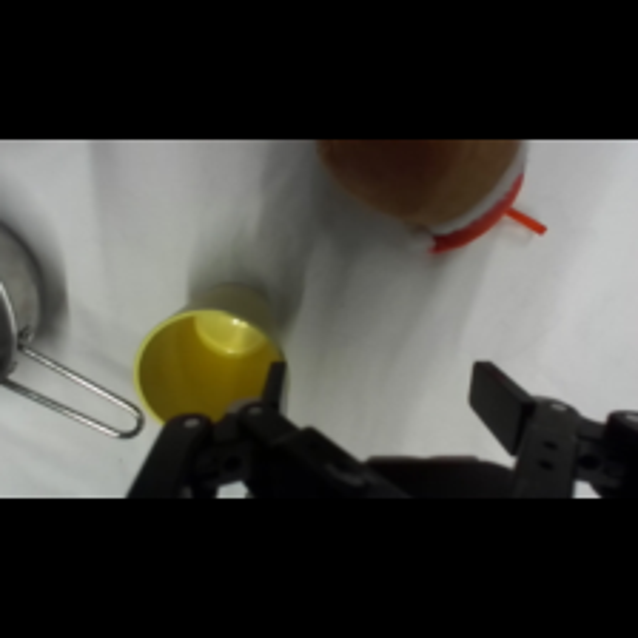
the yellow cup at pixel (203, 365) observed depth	23.9 centimeters
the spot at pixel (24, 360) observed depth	25.6 centimeters
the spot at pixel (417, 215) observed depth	18.1 centimeters
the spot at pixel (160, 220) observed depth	22.7 centimeters
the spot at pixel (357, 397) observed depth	28.2 centimeters
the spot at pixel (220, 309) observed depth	18.0 centimeters
